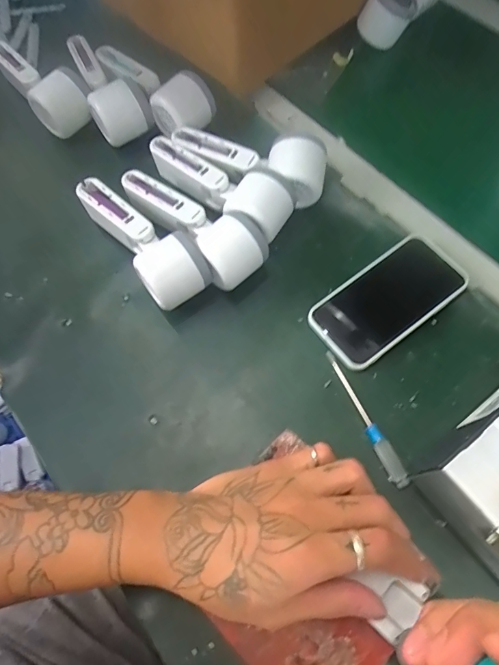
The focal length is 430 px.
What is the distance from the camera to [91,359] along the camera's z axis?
15.33 inches

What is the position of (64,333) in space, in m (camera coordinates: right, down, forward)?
(-0.178, 0.001, 0.414)

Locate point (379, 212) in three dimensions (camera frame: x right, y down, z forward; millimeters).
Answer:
(137, -126, 453)

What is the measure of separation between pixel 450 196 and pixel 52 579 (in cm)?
103.0

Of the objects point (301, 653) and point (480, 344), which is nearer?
point (301, 653)

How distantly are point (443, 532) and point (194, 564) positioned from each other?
0.672ft

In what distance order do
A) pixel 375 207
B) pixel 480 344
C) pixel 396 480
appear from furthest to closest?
pixel 375 207 → pixel 480 344 → pixel 396 480

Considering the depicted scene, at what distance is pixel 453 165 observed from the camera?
0.907 meters

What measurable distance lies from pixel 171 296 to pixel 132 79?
0.867 ft

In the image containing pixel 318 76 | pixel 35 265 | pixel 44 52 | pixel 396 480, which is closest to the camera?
pixel 396 480

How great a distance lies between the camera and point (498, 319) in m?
0.397

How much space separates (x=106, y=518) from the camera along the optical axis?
270 mm

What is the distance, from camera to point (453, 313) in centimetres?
40.3

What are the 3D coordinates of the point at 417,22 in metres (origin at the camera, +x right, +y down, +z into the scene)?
(0.238, -0.440, 0.608)

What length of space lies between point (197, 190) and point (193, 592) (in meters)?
0.351

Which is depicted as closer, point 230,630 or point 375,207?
point 230,630

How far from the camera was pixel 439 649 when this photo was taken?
0.177 meters

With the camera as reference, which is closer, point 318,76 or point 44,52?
point 318,76

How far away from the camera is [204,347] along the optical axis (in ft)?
1.324

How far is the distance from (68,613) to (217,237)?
1.389ft

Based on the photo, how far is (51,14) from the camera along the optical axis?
622 millimetres

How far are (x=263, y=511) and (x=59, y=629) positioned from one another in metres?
0.343

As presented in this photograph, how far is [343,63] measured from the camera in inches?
22.39
